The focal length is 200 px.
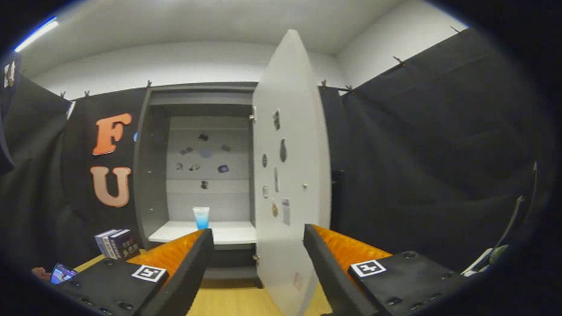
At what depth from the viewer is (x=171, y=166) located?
2.773ft

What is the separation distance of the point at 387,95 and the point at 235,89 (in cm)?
94.9

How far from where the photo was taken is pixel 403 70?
2.970ft

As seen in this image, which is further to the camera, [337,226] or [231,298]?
[337,226]

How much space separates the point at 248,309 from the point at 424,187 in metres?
1.009

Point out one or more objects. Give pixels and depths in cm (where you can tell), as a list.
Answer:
- wooden tabletop (239, 306): 48.1 cm
- plain white ceiling (203, 16)
- cabinet (203, 173): 89.6 cm
- small blue cup (201, 218)

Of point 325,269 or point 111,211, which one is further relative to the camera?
point 111,211

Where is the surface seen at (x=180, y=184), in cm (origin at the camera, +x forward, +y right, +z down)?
(85.3, -47.6, 14.8)

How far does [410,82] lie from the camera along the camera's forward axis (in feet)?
2.855

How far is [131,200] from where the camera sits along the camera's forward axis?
0.900 m

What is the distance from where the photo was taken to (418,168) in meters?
0.876

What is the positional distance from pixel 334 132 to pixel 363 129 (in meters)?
0.205

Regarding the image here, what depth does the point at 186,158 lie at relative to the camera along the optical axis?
875 mm

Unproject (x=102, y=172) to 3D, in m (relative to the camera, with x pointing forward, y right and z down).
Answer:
(0.880, -1.125, 0.097)

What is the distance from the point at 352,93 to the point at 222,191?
3.873ft

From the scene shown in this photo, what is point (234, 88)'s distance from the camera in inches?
24.85

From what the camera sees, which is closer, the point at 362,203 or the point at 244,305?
the point at 244,305

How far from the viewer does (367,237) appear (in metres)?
1.102
